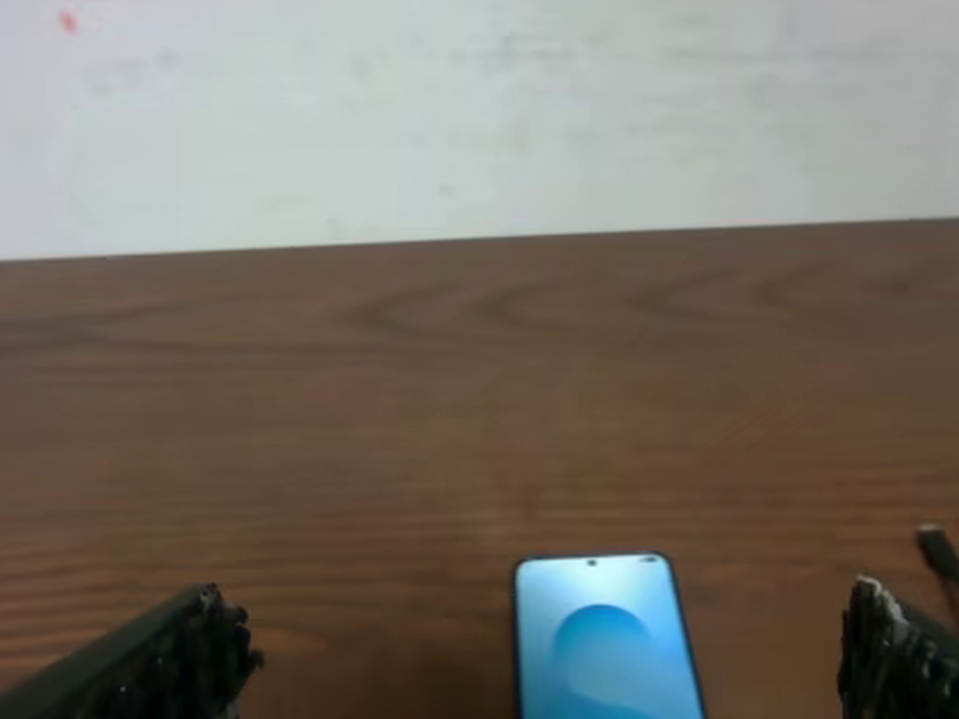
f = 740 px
**Lining up with the phone located at (613, 713) — what's the left/right and up/down move for the gripper (millimetres)? A rough figure will do. Use signs: + is right and down.**
26, 178

**would 300 mm of forward travel leave the gripper short of the phone located at (613, 713)
(Y/N)**
N

